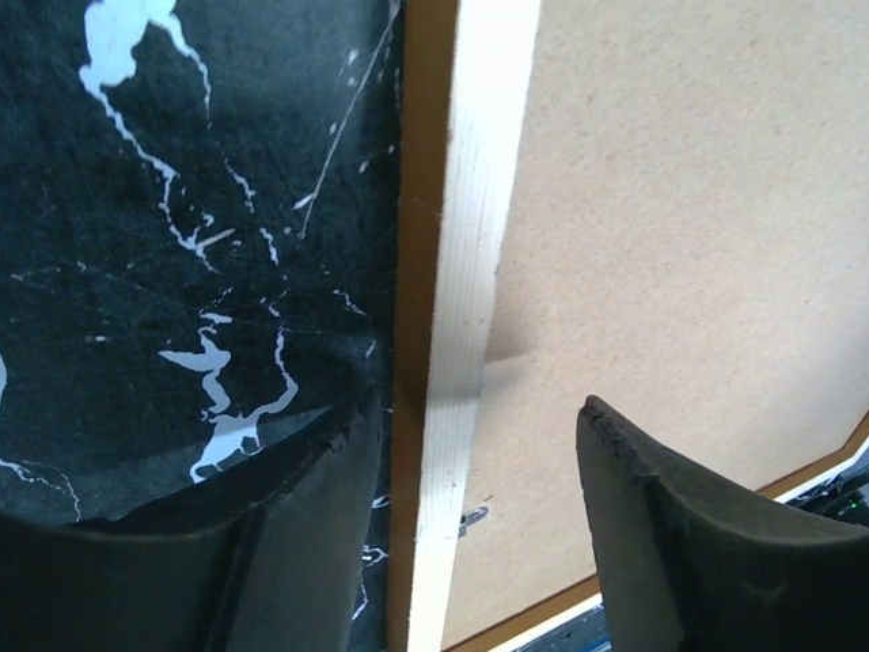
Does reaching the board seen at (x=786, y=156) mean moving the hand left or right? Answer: Right.
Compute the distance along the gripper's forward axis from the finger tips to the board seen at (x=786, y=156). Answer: 6.1 cm.
